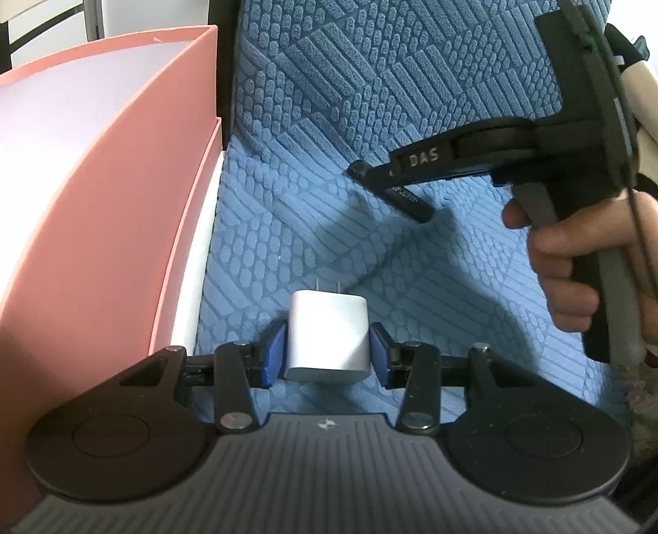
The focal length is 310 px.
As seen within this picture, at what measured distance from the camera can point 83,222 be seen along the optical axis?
7.0 centimetres

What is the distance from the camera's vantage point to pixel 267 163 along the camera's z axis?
263 millimetres

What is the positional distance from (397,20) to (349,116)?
0.339 feet

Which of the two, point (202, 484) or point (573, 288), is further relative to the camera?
point (573, 288)

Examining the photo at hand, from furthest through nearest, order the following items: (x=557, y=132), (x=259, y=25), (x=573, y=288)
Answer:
(x=259, y=25) → (x=573, y=288) → (x=557, y=132)

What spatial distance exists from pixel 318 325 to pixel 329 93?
20.6cm

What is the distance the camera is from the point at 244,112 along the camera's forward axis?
0.800 feet

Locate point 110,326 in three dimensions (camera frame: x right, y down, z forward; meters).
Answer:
(-0.080, 0.025, 0.090)

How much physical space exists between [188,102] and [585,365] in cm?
37.8

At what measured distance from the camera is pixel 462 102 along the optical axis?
0.855ft

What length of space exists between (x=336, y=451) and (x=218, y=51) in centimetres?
26.9

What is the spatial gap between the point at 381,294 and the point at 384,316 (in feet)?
0.054

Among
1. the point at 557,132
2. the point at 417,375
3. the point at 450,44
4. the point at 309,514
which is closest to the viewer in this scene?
the point at 309,514

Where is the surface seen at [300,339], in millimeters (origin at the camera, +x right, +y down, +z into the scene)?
(-14, 36, 135)

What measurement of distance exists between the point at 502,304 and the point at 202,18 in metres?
0.348

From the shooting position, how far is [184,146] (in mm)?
164

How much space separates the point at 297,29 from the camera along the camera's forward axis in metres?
0.196

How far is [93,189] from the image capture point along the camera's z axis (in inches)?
2.91

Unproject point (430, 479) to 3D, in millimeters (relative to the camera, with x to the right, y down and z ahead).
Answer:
(18, 40, 43)

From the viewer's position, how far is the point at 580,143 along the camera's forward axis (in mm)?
95

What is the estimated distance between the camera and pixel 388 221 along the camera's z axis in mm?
252

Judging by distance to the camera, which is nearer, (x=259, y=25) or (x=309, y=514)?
(x=309, y=514)

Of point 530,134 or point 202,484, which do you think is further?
point 530,134
